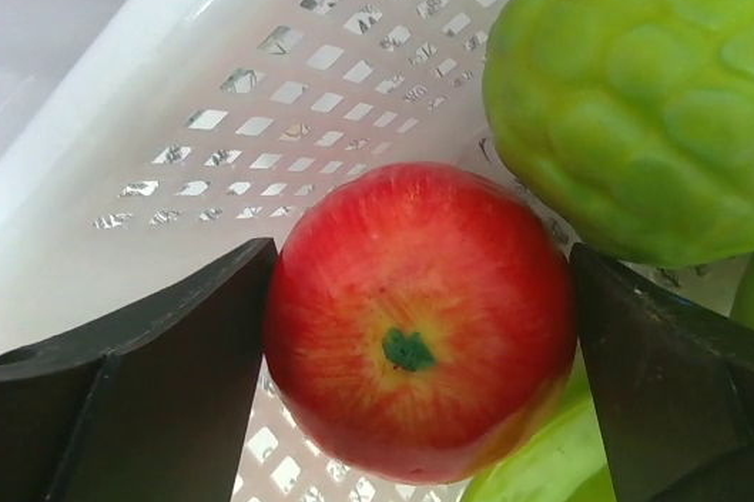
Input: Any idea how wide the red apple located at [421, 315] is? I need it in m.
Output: 0.065
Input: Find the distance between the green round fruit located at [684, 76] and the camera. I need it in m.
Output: 0.091
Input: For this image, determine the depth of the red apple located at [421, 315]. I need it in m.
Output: 0.108
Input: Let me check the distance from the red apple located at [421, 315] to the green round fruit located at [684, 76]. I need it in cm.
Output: 6.3
